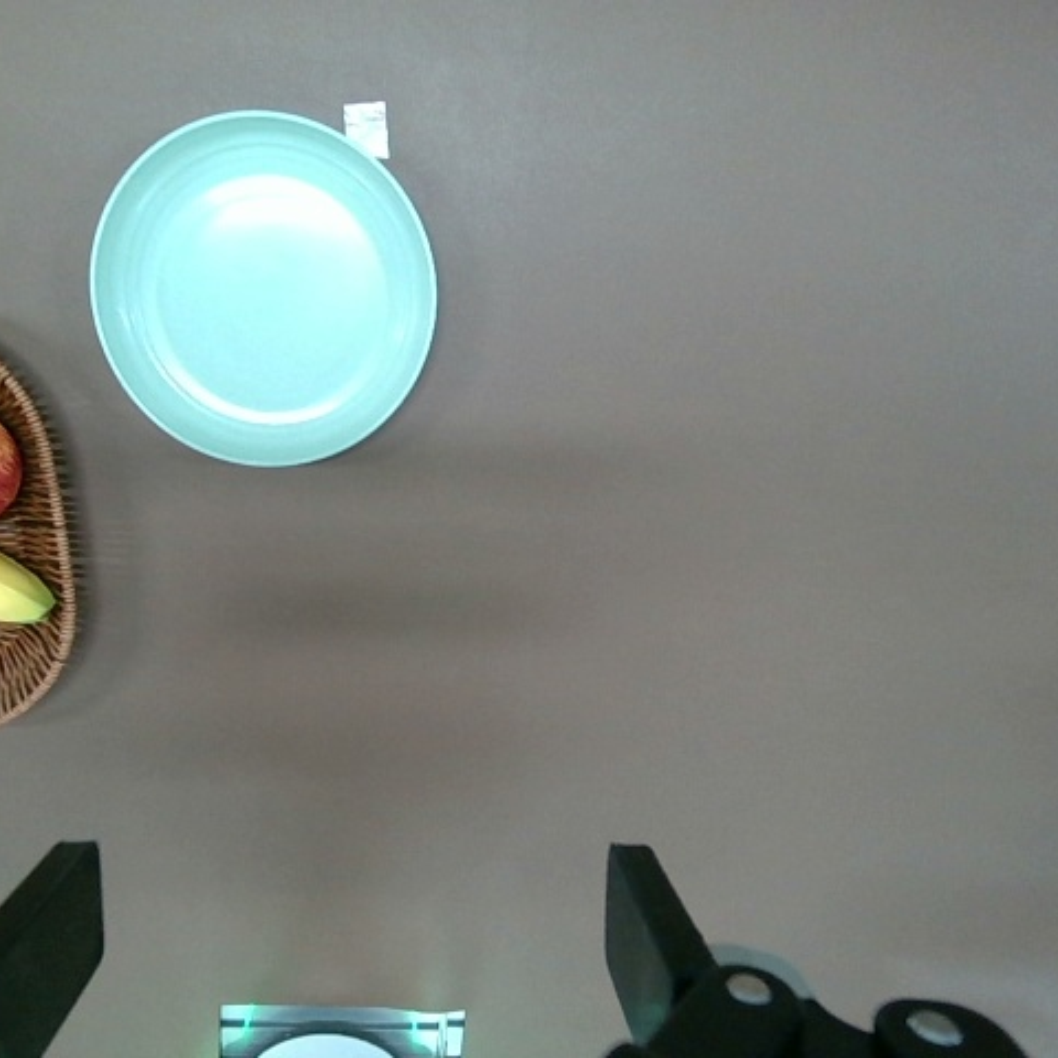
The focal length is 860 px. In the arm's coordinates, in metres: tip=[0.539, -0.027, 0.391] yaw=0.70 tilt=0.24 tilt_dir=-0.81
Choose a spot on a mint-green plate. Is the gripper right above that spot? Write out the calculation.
Mint-green plate: at (265, 287)
Going straight down, the gripper lands at: (383, 433)
Offset right in the picture ≈ -0.068 m
Offset up in the picture ≈ 0.090 m
Picture right, in the arm's axes = (cos(yaw), sin(yaw)) = (cos(0.70), sin(0.70)) = (0.765, 0.644)
Picture up, in the arm's axes = (-sin(yaw), cos(yaw)) = (-0.644, 0.765)
Move = offset right * picture right + offset up * picture up = -0.068 * (0.765, 0.644) + 0.090 * (-0.644, 0.765) = (-0.110, 0.025) m
Target = tip + move = (0.539, -0.027) + (-0.110, 0.025) = (0.429, -0.002) m
Length of the move = sqrt((-0.110)^2 + 0.025^2) = 0.113 m
Lined up (within 0.02 m)? 0.113 >= 0.02, so no
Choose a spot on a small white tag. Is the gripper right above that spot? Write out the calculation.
Small white tag: at (364, 128)
Going straight down, the gripper lands at: (383, 433)
Offset right in the picture ≈ -0.007 m
Offset up in the picture ≈ 0.176 m
Picture right, in the arm's axes = (cos(yaw), sin(yaw)) = (cos(0.70), sin(0.70)) = (0.765, 0.644)
Picture up, in the arm's axes = (-sin(yaw), cos(yaw)) = (-0.644, 0.765)
Move = offset right * picture right + offset up * picture up = -0.007 * (0.765, 0.644) + 0.176 * (-0.644, 0.765) = (-0.119, 0.130) m
Target = tip + move = (0.539, -0.027) + (-0.119, 0.130) = (0.420, 0.103) m
Length of the move = sqrt((-0.119)^2 + 0.130^2) = 0.176 m
Lined up (within 0.02 m)? 0.176 >= 0.02, so no
